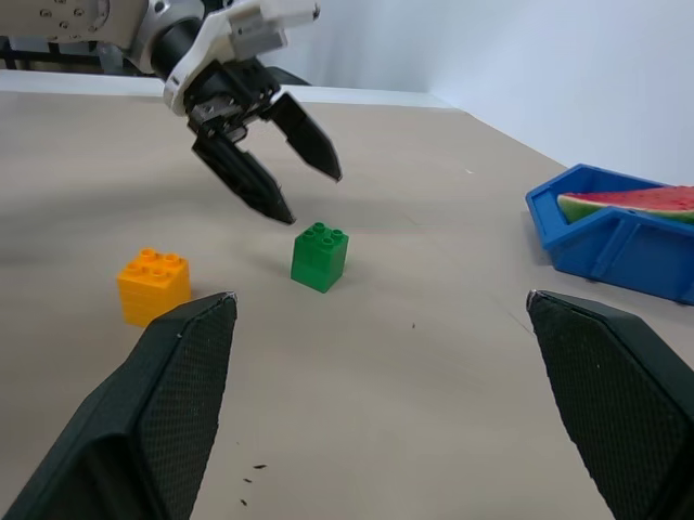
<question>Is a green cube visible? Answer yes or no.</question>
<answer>Yes.</answer>
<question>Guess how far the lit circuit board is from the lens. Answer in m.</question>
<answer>Not in this picture.</answer>
